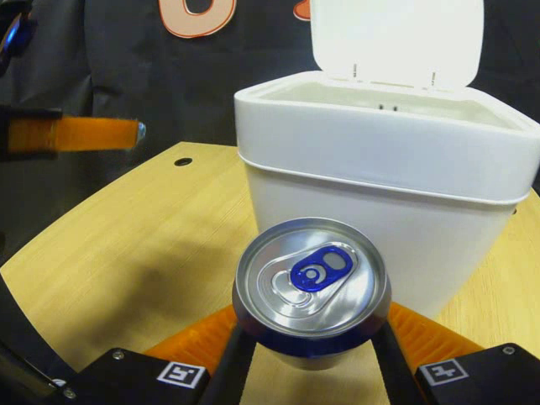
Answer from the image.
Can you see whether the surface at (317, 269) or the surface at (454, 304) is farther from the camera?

That's the surface at (454, 304).

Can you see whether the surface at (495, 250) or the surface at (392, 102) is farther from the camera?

That's the surface at (495, 250).

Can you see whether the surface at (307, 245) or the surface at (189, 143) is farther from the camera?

That's the surface at (189, 143).

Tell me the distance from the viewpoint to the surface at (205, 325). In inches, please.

Roughly 4.6 inches.

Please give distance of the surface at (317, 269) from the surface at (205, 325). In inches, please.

Approximately 2.6 inches.

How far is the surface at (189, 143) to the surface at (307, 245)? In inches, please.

Close to 32.1 inches.

